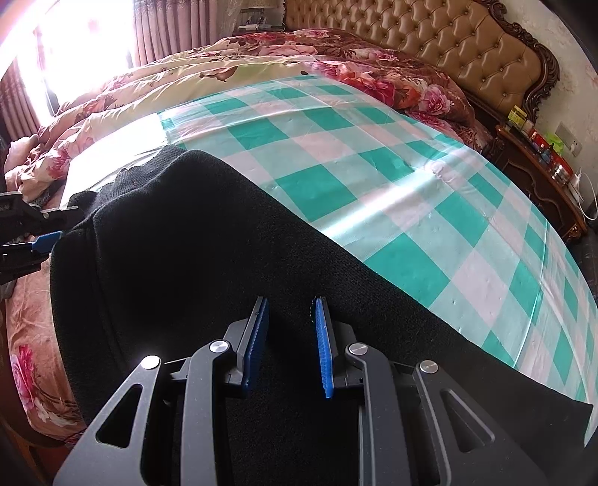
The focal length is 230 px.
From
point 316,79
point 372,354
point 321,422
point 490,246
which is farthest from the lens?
point 316,79

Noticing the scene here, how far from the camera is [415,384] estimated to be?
0.203 feet

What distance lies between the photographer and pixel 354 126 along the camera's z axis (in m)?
0.29

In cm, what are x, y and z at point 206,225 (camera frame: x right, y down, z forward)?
(-5.8, -1.4, 13.4)

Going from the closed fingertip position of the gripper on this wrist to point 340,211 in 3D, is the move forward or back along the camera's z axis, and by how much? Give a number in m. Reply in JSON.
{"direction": "forward", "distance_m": 0.063}

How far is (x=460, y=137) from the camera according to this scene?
61.3cm

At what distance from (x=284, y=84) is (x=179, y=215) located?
0.39m

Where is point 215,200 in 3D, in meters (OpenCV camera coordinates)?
(-0.055, -0.031, 0.141)

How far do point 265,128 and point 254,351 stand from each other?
0.850ft

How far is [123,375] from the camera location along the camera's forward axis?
0.300ft

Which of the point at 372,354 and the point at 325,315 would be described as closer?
the point at 372,354

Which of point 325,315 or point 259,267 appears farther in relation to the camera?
point 259,267

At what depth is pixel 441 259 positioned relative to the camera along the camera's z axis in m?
0.17

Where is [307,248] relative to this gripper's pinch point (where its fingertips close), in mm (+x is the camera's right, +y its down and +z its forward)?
(2, -36, 3)

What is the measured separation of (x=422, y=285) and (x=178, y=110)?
41.1cm

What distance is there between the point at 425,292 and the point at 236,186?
15.3 centimetres

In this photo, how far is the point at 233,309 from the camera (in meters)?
0.12

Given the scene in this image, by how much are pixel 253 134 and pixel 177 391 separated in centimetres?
26.1

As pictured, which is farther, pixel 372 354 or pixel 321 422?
pixel 321 422

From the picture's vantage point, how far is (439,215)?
0.639 feet

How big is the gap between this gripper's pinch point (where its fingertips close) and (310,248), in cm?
3.7

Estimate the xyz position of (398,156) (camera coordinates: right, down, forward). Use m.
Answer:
(0.126, -0.120, 0.264)

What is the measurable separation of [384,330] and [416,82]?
0.82m

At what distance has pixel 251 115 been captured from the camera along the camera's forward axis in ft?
0.89

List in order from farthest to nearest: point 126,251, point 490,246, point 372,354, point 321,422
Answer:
1. point 490,246
2. point 126,251
3. point 321,422
4. point 372,354

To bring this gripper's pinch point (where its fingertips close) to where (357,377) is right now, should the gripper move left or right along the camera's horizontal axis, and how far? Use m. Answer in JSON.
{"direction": "right", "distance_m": 0.018}

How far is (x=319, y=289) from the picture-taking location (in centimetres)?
12.2
